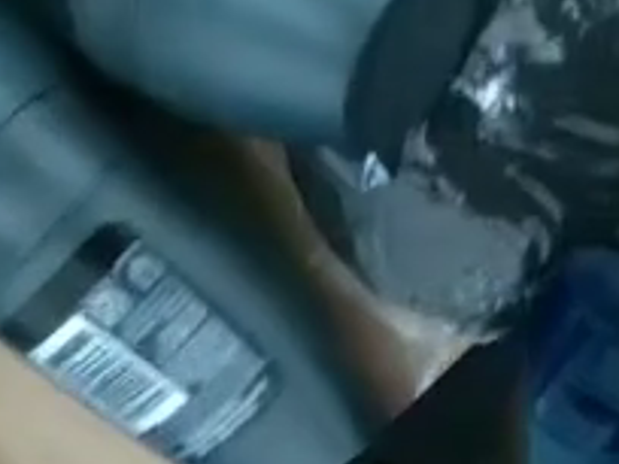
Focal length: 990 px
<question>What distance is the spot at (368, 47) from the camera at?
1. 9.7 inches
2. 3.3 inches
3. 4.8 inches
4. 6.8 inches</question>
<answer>3</answer>
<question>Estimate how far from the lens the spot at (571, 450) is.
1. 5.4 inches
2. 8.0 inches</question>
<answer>1</answer>
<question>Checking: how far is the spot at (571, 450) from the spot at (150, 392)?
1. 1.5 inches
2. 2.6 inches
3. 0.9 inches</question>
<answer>2</answer>
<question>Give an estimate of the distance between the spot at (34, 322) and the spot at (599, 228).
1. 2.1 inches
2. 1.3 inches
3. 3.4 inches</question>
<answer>3</answer>
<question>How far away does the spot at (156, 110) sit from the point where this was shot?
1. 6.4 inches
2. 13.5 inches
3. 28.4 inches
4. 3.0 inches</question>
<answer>1</answer>
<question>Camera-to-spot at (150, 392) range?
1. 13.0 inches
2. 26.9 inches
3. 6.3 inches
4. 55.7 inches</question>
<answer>3</answer>
